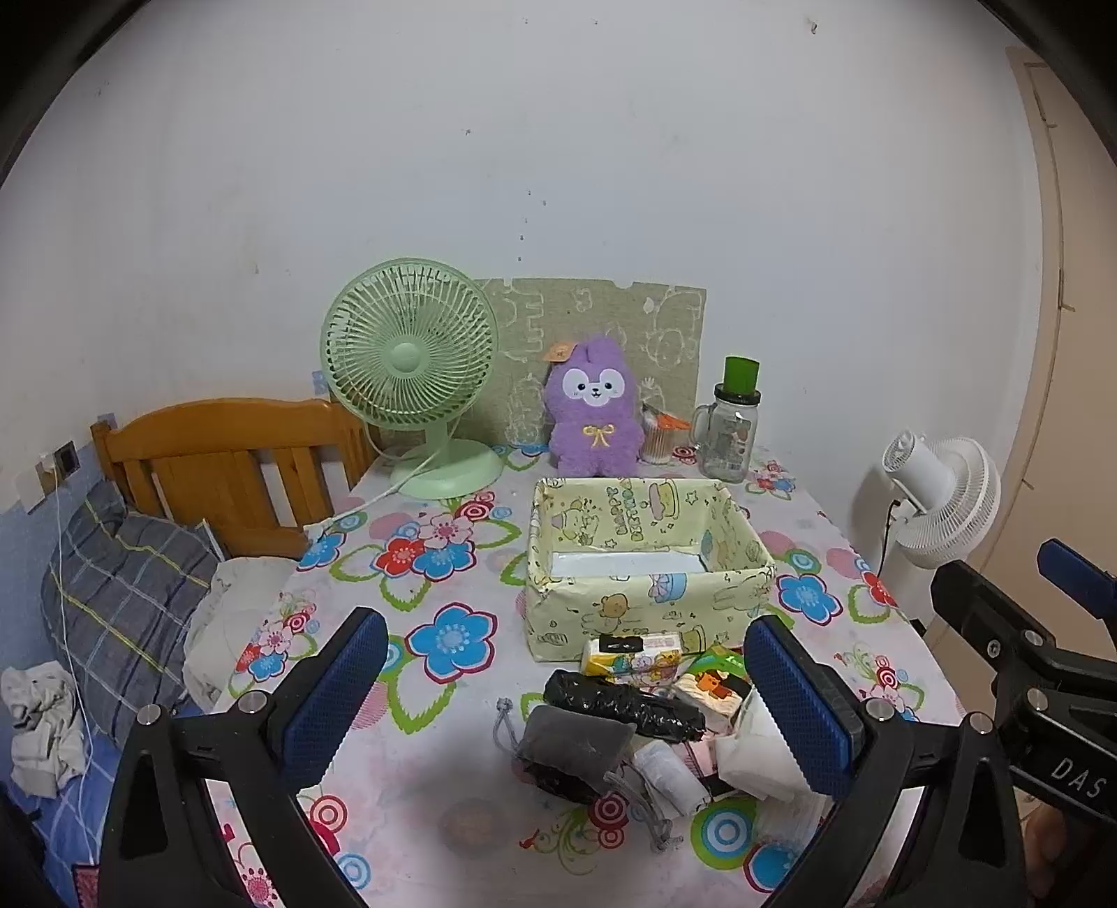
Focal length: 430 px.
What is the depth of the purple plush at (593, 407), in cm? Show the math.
Physical size: about 13.6 cm
Endpoints: (547, 412), (638, 404)
Size in the image = sqrt((638 - 547)^2 + (412 - 404)^2) = 91 px
Depth = focal length * physical size / size in the image = 430 * 13.6 / 91 = 64.3 cm
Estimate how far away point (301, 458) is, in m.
0.71
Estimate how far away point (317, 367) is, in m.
0.66
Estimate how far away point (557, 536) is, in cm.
45.5
